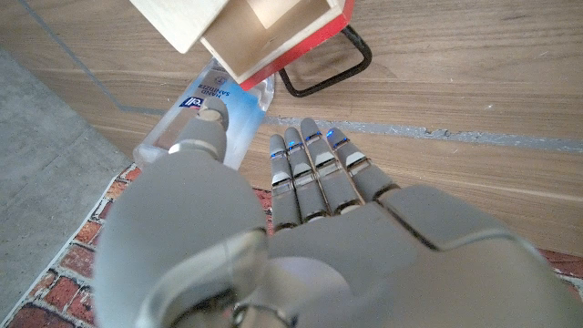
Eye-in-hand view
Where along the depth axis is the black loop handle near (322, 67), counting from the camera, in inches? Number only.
10.5
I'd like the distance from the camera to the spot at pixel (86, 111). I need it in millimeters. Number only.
563
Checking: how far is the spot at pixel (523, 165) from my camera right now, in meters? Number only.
0.284
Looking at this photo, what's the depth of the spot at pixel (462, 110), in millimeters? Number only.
253
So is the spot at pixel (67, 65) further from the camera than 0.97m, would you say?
no
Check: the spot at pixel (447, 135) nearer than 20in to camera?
yes
